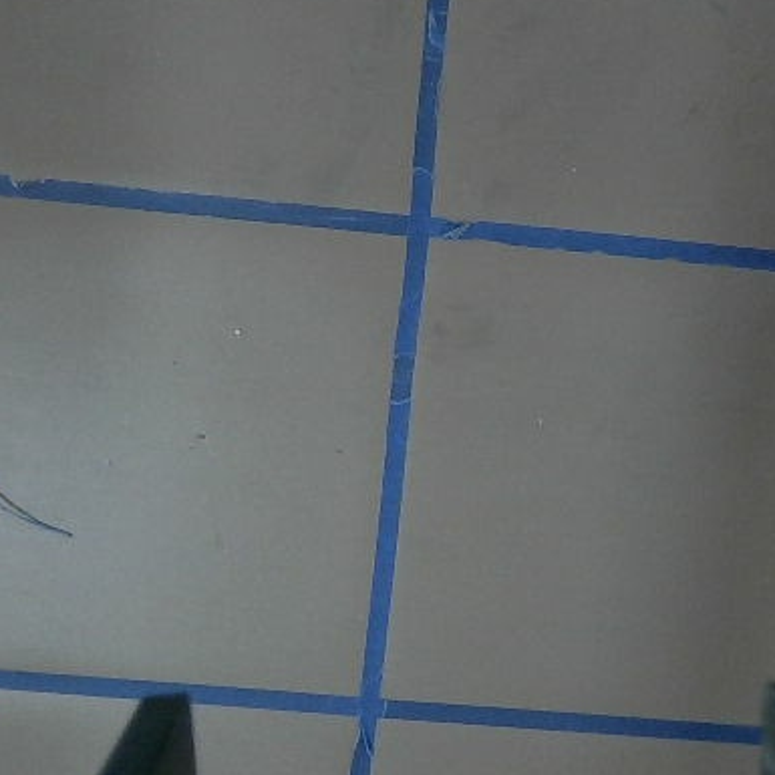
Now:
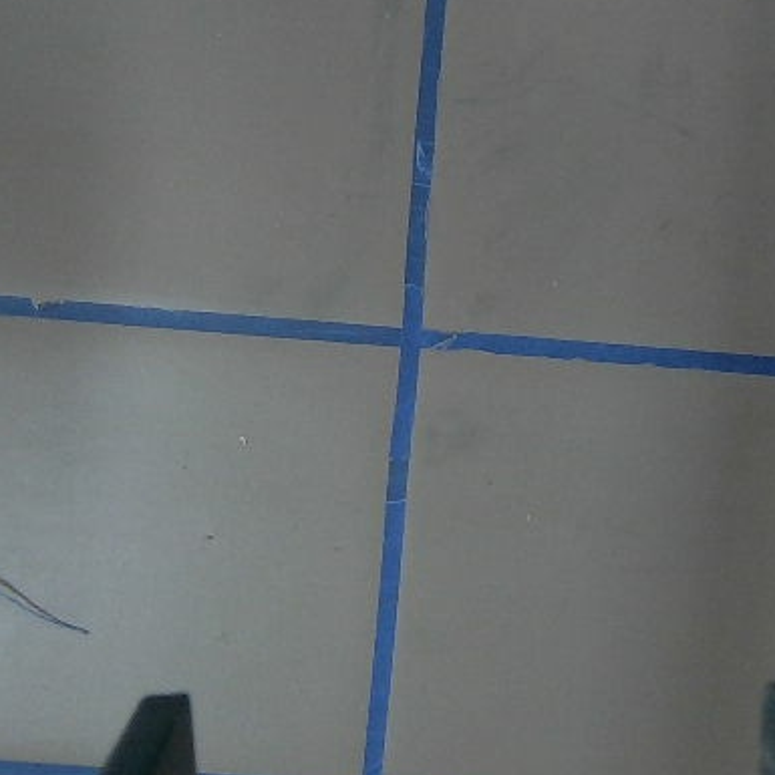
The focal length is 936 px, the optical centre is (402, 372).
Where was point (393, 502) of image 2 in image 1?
[397, 402]
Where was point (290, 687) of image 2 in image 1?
[286, 595]
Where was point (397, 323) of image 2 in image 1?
[404, 209]
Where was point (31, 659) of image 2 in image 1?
[11, 562]
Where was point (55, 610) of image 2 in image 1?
[37, 512]
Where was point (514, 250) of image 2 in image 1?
[531, 133]
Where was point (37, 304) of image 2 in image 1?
[16, 183]
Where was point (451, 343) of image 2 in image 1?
[462, 232]
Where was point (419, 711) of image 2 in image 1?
[421, 622]
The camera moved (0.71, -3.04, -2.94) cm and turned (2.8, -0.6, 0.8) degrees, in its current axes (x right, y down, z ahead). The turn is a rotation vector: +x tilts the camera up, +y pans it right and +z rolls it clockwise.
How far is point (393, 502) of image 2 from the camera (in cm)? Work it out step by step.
Match in image 1: (397, 402)
Lens distortion: small
Without the rotation = (397, 402) rotated by (-2.8, 0.6, -0.8) degrees = (408, 448)
Disparity in y = 448 - 502 = -54 px
Pixels from centre = 448 - 372 = 76 px
Depth = (focal length · move down - pixels from centre · move ahead) / disparity = (936 · (-3.04) - 76 · (-2.94)) / (-54) = (-2845.44 - (-223.44)) / (-54) = -2622 / (-54) = 48.6 cm
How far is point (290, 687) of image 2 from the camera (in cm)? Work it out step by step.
Match in image 1: (286, 595)
Lens distortion: small
Without the rotation = (286, 595) rotated by (-2.8, 0.6, -0.8) degrees = (298, 645)
Disparity in y = 645 - 687 = -42 px
Pixels from centre = 645 - 372 = 273 px
Depth = (focal length · move down - pixels from centre · move ahead) / disparity = (936 · (-3.04) - 273 · (-2.94)) / (-42) = (-2845.44 - (-802.62)) / (-42) = -2042.82 / (-42) = 48.6 cm
